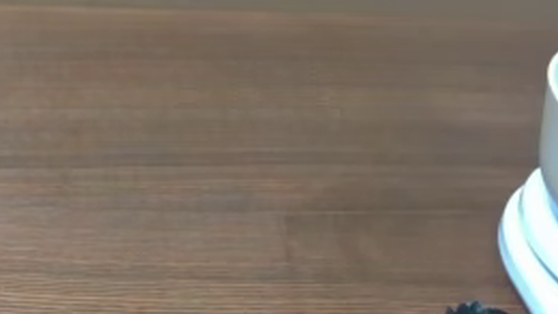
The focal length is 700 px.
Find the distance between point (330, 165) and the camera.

44 cm or so.

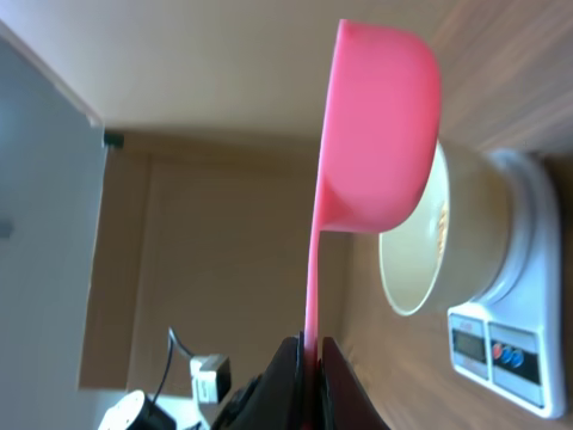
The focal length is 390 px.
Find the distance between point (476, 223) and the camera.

28 cm or so.

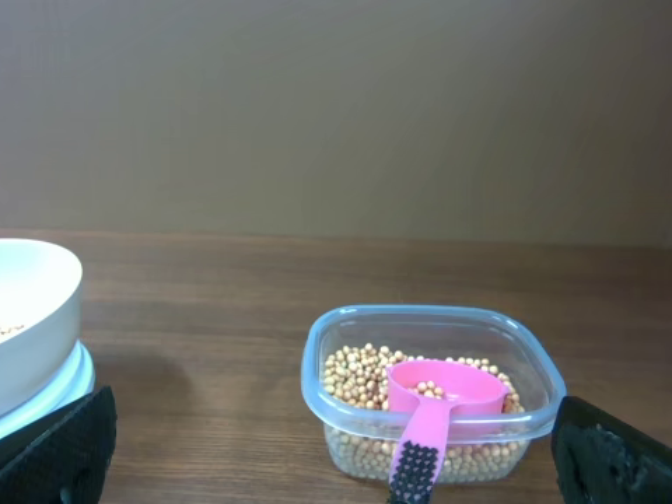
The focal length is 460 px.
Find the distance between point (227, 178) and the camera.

60 cm or so.

